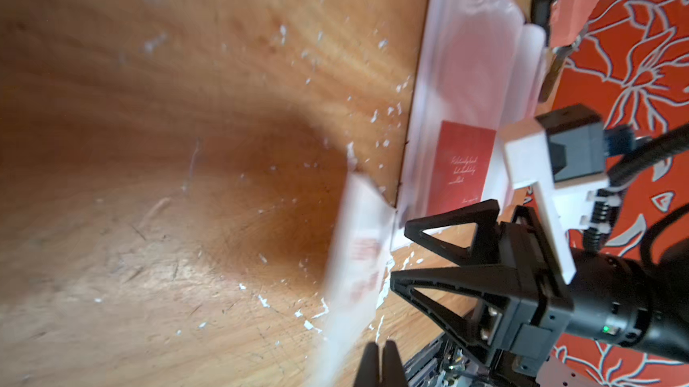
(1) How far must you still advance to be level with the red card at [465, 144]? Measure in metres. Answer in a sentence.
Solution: Depth-wise, along the approach, the red card at [465, 144] lies in front of the fingers by 0.225 metres.
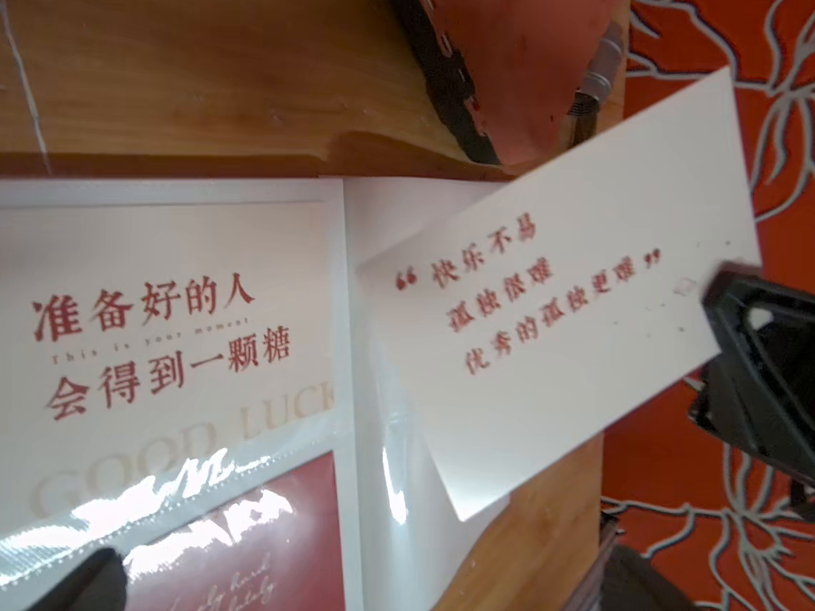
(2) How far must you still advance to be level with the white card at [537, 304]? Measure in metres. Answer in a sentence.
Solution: Depth-wise, along the approach, the white card at [537, 304] lies in front of the fingers by 0.091 metres.
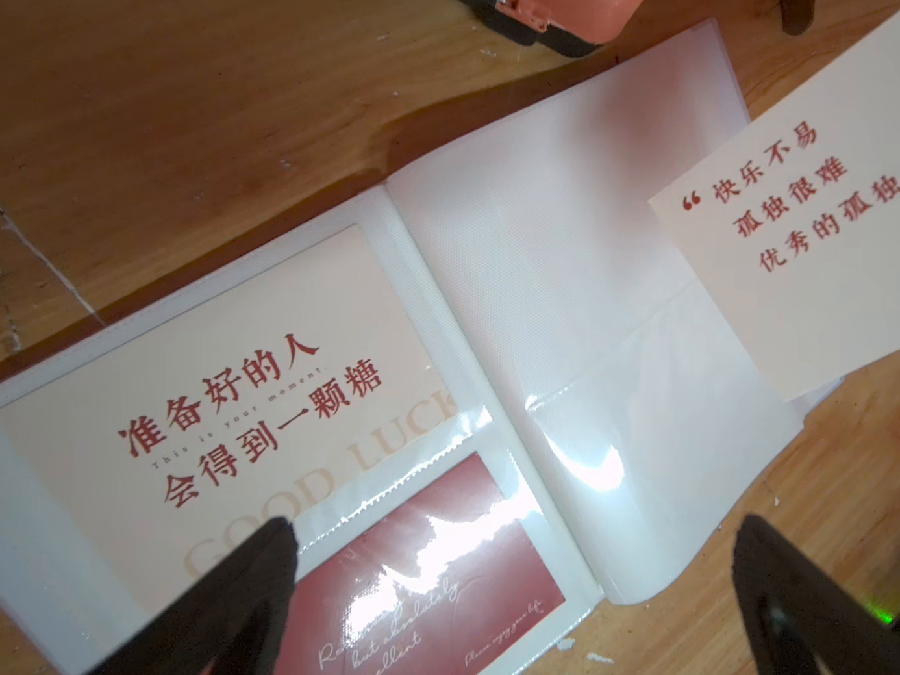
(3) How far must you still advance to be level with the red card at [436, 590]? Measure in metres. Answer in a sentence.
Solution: Depth-wise, along the approach, the red card at [436, 590] lies in front of the fingers by 0.064 metres.
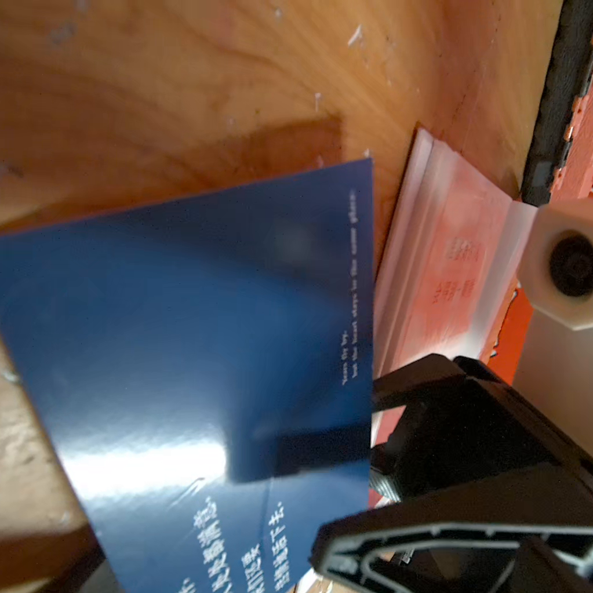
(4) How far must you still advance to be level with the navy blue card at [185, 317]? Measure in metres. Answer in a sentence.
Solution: Depth-wise, along the approach, the navy blue card at [185, 317] lies in front of the fingers by 0.013 metres.
